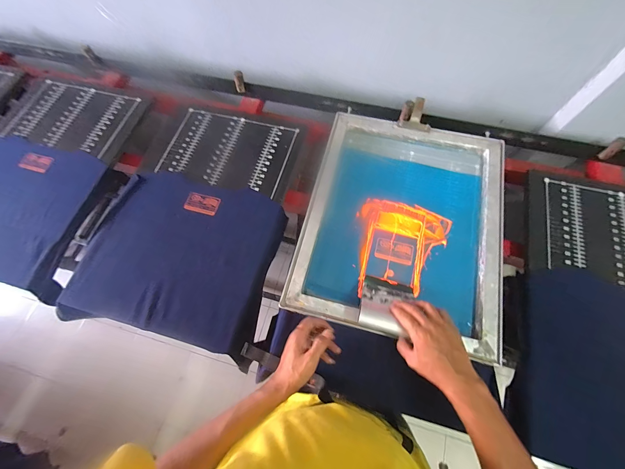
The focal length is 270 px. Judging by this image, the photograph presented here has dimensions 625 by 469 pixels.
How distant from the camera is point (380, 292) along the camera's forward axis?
1.728 ft

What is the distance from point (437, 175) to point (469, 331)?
0.363 metres

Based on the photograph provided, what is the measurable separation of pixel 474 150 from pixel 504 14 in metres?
0.309

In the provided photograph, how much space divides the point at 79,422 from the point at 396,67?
6.542ft

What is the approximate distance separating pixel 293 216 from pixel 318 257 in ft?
0.665

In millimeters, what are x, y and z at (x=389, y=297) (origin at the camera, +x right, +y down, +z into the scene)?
(147, 121, 514)

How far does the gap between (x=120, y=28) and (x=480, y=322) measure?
122.9cm

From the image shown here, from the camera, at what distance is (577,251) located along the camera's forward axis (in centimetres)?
57.1

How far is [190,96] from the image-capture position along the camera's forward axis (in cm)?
77.4

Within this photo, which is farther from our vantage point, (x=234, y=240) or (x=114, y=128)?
(x=114, y=128)

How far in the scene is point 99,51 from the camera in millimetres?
817

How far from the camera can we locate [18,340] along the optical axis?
1482mm

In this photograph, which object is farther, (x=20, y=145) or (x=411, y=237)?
(x=20, y=145)

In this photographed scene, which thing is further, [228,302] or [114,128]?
[114,128]

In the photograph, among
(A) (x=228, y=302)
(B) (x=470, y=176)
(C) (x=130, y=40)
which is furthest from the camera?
(C) (x=130, y=40)

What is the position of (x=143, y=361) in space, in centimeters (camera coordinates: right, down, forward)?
(-90.0, 67.6, 143.8)

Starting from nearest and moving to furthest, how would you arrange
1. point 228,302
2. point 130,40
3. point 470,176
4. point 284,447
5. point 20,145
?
point 284,447 → point 228,302 → point 470,176 → point 20,145 → point 130,40

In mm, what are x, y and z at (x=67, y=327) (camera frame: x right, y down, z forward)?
(-1319, 498, 1450)

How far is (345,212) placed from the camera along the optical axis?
62.3 cm

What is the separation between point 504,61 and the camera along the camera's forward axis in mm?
675

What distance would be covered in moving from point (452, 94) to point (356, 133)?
1.096 ft

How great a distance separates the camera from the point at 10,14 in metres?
0.842

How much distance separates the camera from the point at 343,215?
62.0 cm
